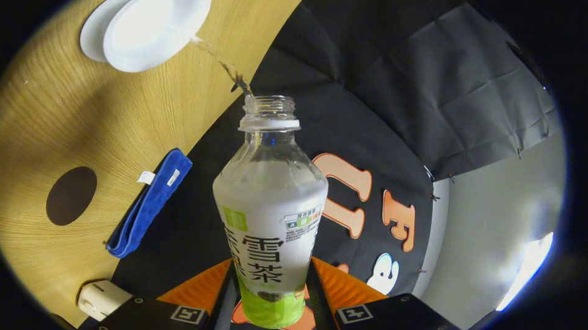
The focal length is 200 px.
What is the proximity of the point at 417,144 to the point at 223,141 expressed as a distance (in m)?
1.010

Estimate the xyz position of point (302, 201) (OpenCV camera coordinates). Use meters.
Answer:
(0.003, 0.015, 0.073)

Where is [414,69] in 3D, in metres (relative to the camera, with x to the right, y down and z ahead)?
(0.574, -0.505, 0.682)

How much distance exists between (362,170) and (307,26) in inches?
28.47

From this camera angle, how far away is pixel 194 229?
43.4 centimetres

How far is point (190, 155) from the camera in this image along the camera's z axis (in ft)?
1.681

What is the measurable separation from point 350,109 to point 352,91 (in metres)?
0.113

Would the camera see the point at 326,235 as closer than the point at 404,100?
Yes

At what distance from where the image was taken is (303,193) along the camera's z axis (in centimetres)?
7.4

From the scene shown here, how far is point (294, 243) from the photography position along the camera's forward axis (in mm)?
80

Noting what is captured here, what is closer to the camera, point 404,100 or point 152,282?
point 152,282

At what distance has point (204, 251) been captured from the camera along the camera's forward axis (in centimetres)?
41.9

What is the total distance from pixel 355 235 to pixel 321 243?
158 mm

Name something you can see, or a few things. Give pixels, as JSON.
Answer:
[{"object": "water bottle", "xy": [271, 210]}]

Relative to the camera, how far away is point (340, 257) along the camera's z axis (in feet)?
1.888

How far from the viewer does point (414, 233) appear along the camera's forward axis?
851 mm

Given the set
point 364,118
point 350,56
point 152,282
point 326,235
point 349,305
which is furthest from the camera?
point 364,118

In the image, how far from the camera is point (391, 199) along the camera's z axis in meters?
0.815
